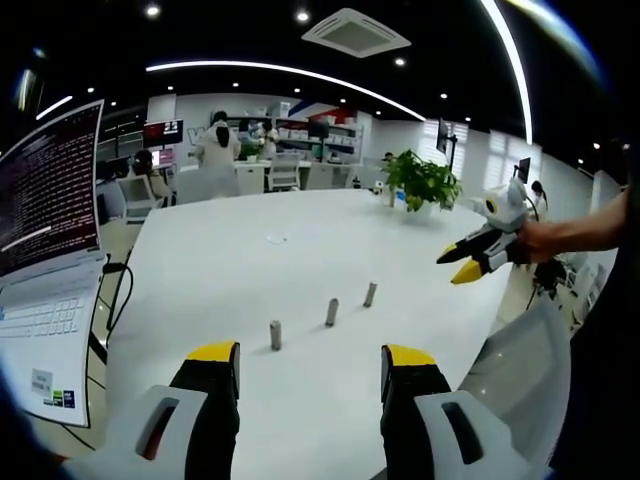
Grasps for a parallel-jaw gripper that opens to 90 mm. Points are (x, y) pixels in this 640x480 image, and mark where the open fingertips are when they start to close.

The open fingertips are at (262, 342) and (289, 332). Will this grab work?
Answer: Yes

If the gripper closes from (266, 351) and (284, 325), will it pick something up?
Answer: Yes

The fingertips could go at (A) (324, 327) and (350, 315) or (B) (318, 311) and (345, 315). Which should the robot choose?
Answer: B

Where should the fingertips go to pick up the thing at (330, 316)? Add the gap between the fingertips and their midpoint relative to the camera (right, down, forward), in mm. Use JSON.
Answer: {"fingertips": [[315, 314], [347, 312]], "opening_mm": 55, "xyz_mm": [29, 109, 345]}

